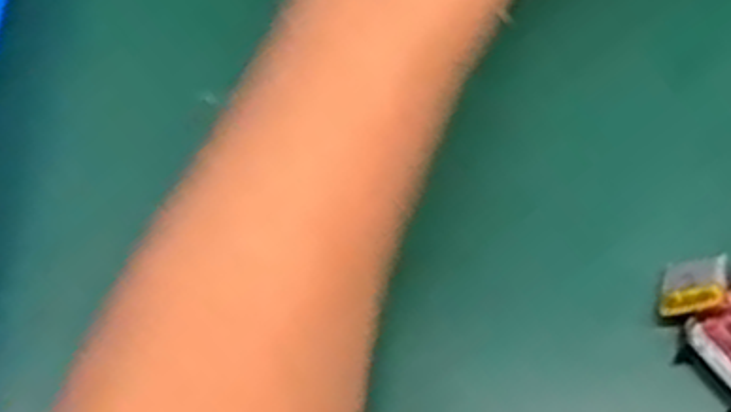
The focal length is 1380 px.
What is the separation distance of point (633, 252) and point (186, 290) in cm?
15.2

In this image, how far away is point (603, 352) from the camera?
41.9cm

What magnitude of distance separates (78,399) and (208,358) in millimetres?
33

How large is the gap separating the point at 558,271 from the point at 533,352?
0.027 metres

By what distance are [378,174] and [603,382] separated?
0.351ft

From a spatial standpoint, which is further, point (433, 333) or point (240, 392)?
point (433, 333)

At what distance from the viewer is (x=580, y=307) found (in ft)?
1.388

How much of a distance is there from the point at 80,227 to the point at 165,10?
3.25 inches

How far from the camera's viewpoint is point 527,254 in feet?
1.401

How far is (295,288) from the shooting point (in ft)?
1.138

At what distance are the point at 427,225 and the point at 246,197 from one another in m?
0.092

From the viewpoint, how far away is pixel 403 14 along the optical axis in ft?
1.209

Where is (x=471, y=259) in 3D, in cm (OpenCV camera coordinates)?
(3.3, 1.7, 42.6)

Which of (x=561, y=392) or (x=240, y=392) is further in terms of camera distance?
(x=561, y=392)

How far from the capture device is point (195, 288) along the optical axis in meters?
0.344

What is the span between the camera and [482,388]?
415 millimetres

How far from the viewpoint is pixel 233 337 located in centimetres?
33.9

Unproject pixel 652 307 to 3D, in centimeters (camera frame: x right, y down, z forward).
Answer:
(8.9, 3.1, 42.1)

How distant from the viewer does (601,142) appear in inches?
17.16

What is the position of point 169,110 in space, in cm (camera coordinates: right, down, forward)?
(-6.9, -3.4, 50.4)
